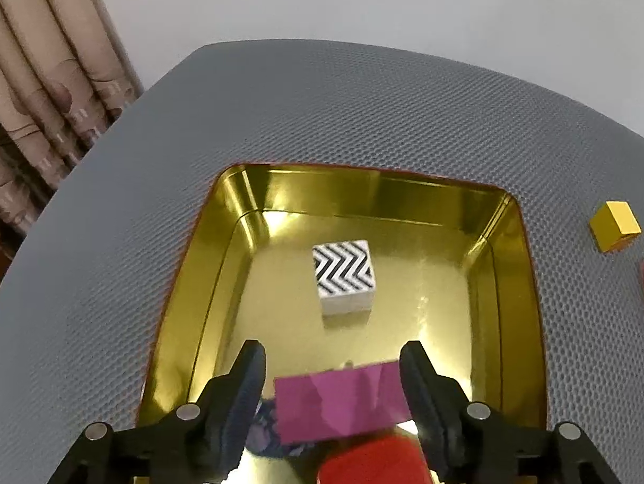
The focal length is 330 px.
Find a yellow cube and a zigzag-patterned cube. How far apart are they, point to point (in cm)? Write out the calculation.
Yellow cube: at (603, 223), depth ≈ 19.1 cm
Zigzag-patterned cube: at (344, 264), depth ≈ 17.6 cm
Difference in the image plane ≈ 20.9 cm
Depth difference = 19.1 - 17.6 = 1.5 cm
Straight-line distance = √(difference in the image plane² + depth difference²) = √(20.9² + 1.5²) = 21.0 cm
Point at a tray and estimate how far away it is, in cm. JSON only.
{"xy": [447, 245], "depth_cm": 20.6}
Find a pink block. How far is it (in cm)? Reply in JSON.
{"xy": [356, 400], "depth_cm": 13.0}
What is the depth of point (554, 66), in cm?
26.2
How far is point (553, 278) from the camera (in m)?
0.190
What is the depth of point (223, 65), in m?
0.372
